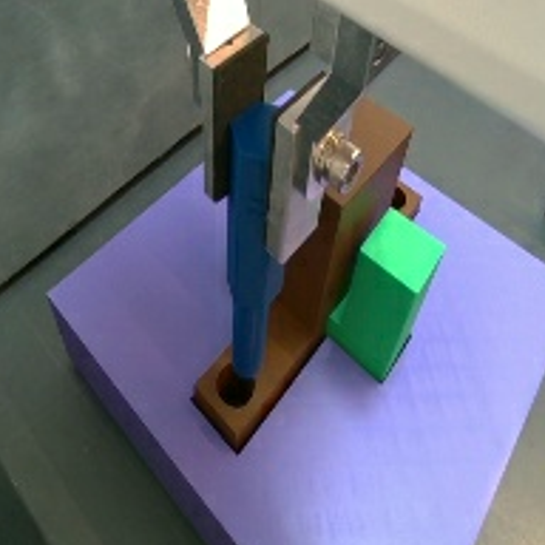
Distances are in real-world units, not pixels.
As the crow flies, point (x=140, y=89) to point (x=509, y=248) is thirty centimetres.
The estimated distance from point (x=202, y=35) to point (x=38, y=21) is twenty-eight centimetres.
The z-distance from the camera to point (x=509, y=248) is thirty centimetres.
The z-distance from the camera to point (x=163, y=137) is thirty-nine centimetres.
